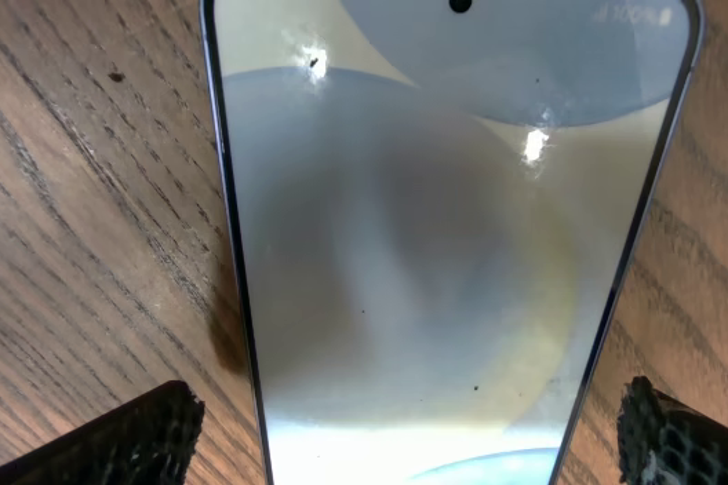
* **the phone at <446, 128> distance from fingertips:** 2.3in
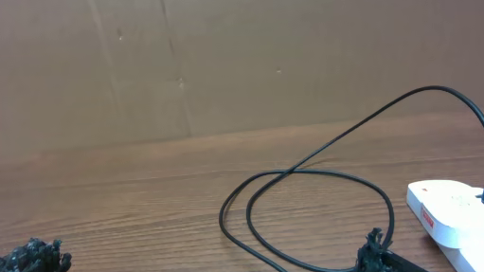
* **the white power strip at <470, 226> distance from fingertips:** 10.6in
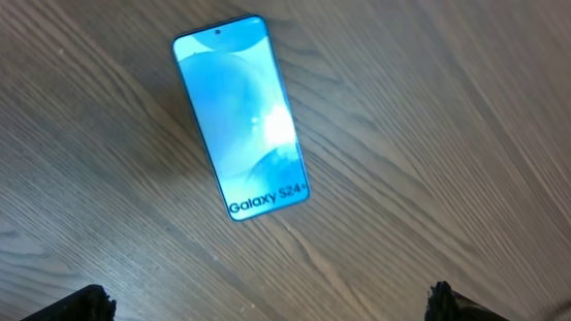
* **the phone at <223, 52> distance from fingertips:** 8.5in
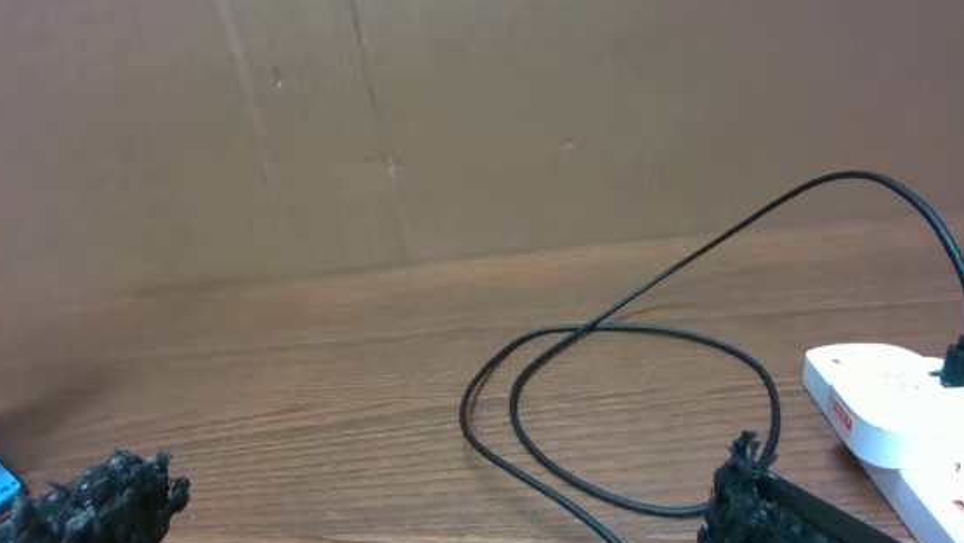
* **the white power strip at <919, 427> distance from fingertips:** 10.6in
